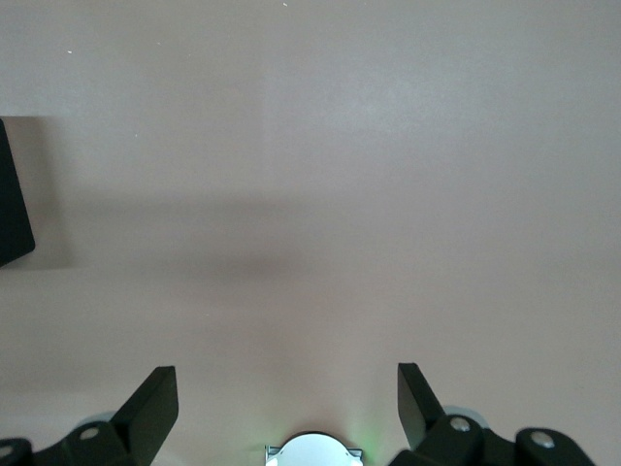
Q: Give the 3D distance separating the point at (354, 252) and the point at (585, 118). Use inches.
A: 16.4 inches
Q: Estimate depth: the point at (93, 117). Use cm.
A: 59.4 centimeters
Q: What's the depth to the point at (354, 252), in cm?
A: 63.9 centimeters
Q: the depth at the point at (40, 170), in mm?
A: 616 millimeters
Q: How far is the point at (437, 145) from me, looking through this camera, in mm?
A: 593 millimeters
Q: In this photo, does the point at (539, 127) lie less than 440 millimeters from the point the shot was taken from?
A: No
